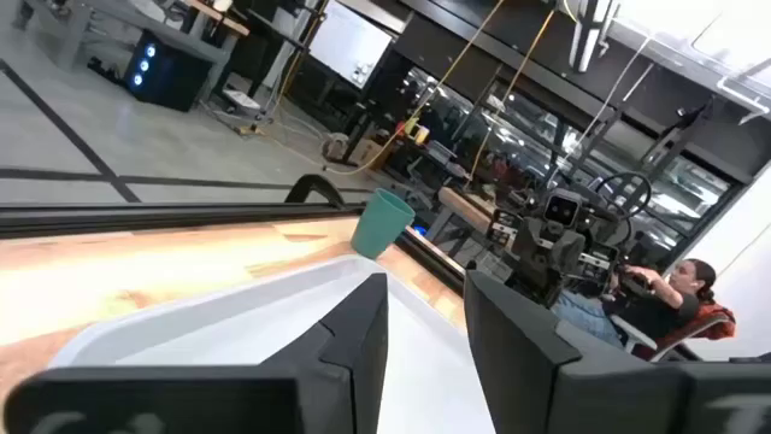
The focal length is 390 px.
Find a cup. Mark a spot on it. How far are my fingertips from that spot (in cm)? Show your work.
Where the fingertips would meet: pixel (425, 289), depth: about 11.0 cm
Cup: pixel (389, 215), depth: about 62.7 cm
Forward = object depth - fingertip depth = 62.7 - 11.0 = 51.7 cm
Right of the fingertips: about -0.9 cm
Down from the fingertips: about -2.9 cm
Straight-line distance = sqrt(forward^2 + right^2 + down^2) = sqrt(51.7^2 + (-0.9)^2 + (-2.9)^2) = 51.8 cm
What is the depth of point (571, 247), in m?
0.54
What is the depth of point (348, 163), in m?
5.46
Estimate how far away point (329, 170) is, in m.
4.79
